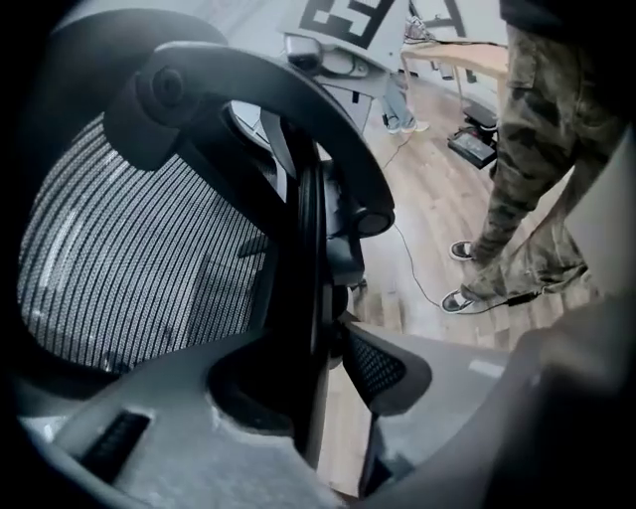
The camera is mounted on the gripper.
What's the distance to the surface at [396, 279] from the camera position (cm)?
Approximately 81.2 centimetres
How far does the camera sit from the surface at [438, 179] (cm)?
Approximately 83.6 centimetres
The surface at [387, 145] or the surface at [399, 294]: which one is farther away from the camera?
The surface at [387, 145]
